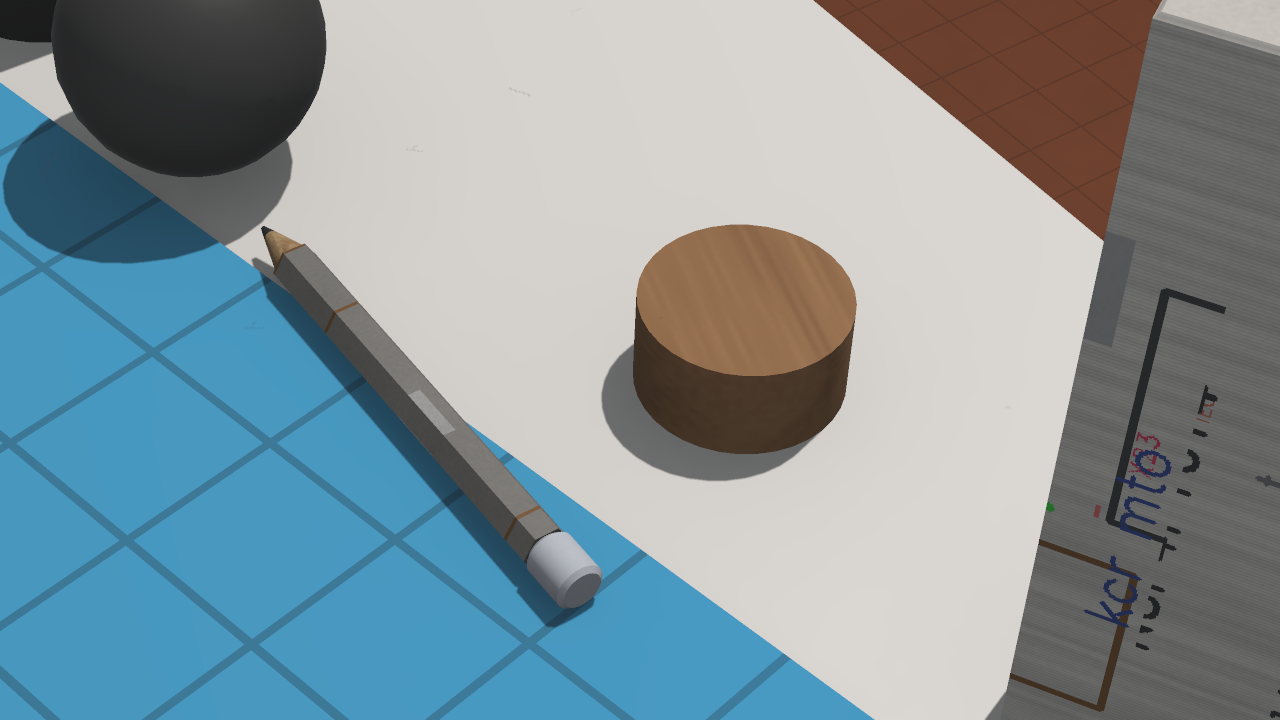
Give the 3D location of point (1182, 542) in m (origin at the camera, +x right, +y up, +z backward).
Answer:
(0.080, -0.027, -0.381)

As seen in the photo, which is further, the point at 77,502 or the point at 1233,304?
the point at 77,502

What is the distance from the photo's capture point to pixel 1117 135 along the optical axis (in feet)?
5.700

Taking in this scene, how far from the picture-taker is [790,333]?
0.500 meters

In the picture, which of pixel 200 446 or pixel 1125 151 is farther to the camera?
pixel 200 446

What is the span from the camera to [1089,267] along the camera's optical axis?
54.9 centimetres

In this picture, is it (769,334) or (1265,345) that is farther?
(769,334)

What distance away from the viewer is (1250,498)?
1.213 feet

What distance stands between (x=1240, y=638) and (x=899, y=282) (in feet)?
0.554

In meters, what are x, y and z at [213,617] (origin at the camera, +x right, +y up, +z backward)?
(-0.077, -0.047, -0.471)

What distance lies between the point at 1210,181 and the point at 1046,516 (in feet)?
0.236

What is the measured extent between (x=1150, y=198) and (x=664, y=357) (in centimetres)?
16.9

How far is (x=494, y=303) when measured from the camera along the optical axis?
1.753ft

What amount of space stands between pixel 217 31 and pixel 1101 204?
123.1cm

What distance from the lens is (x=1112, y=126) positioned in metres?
1.744

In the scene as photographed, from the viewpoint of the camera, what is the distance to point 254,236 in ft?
1.792

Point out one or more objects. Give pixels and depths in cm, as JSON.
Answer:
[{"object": "pencil", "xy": [437, 425], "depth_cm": 49.4}]

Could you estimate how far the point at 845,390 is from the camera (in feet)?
1.697
